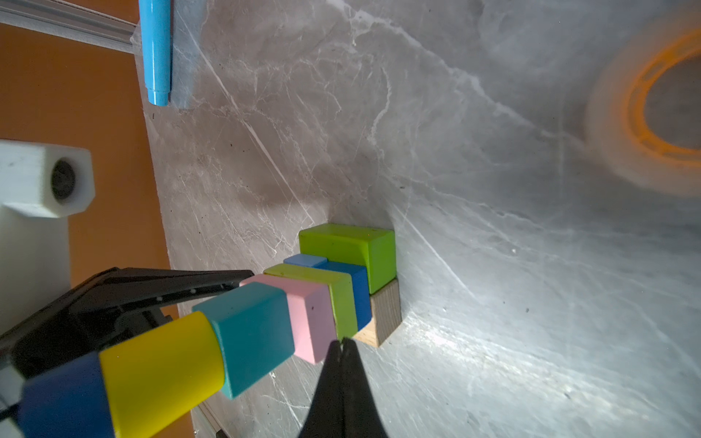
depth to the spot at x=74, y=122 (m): 0.459
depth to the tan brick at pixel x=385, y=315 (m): 0.149
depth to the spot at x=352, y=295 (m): 0.125
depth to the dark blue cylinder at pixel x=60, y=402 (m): 0.066
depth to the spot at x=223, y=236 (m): 0.333
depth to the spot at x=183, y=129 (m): 0.375
